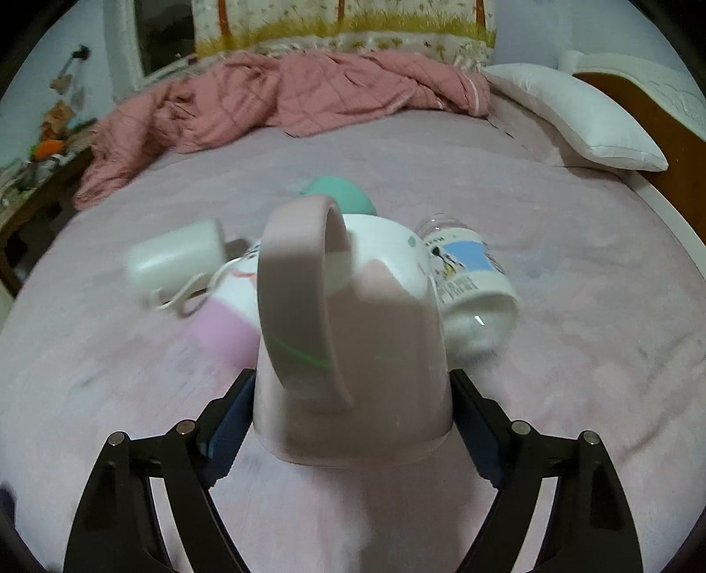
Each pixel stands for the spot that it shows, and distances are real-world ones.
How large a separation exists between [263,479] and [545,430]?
0.709 feet

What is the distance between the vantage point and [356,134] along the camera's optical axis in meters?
0.592

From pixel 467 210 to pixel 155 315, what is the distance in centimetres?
43.3

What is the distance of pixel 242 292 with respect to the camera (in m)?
0.190

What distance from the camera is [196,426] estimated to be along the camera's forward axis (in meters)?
0.068

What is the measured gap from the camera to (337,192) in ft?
0.780

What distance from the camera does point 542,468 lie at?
4.8 centimetres

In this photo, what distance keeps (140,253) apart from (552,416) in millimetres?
415

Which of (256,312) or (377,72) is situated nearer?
(256,312)

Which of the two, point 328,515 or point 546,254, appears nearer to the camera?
point 328,515

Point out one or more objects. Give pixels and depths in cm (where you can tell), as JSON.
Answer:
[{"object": "white pillow", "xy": [574, 115]}, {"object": "cartoon label", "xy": [469, 285], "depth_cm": 16.7}, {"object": "pink mug", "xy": [353, 335], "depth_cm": 8.9}]

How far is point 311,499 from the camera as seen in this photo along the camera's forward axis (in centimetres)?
14.3

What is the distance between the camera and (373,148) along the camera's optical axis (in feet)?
1.691

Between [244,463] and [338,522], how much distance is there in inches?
3.13

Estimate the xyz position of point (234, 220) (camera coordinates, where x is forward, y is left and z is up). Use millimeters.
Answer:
(369, 177, 117)

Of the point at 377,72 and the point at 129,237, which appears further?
the point at 377,72

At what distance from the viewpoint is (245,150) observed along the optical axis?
0.594m

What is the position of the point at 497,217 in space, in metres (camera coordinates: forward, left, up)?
(0.336, -0.207, 0.114)
